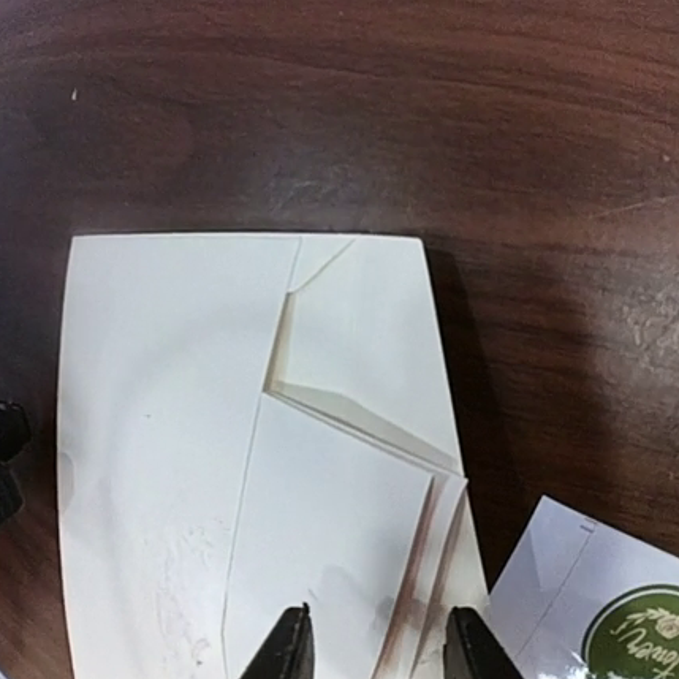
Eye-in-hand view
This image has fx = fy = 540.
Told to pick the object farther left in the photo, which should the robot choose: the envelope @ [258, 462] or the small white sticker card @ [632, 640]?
The envelope.

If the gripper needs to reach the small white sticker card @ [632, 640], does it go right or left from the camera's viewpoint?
Right.

